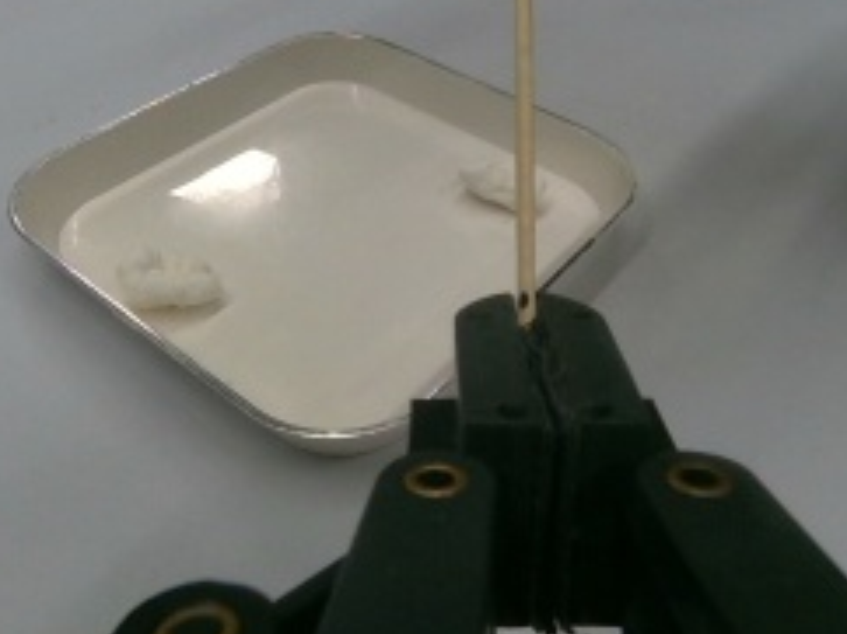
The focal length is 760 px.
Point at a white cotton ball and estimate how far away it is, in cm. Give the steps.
Position in the image: (169, 281)
Edges: (120, 278), (218, 278)
Span in pixels = 218 − 120 = 98 px
Real span ≈ 2.5 cm
Depth = focal length × real span / span in pixels = 760 × 2.5 / 98 = 19.4 cm
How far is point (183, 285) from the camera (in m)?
0.207
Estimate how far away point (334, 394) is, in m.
0.197
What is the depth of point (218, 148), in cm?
26.7
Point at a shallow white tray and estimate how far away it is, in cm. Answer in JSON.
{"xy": [281, 173], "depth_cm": 26.0}
